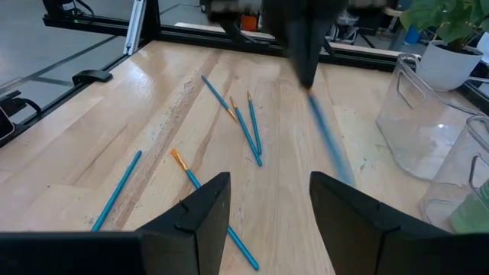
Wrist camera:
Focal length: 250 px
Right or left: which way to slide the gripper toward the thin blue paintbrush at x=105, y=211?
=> left
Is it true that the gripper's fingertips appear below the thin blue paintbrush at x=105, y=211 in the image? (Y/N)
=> N
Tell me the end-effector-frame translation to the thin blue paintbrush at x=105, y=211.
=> 0.145 m left; 0.091 m down; 0.098 m forward
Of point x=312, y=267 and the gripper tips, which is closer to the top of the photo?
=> the gripper tips
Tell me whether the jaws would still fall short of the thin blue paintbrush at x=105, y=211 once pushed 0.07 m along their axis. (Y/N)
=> Y
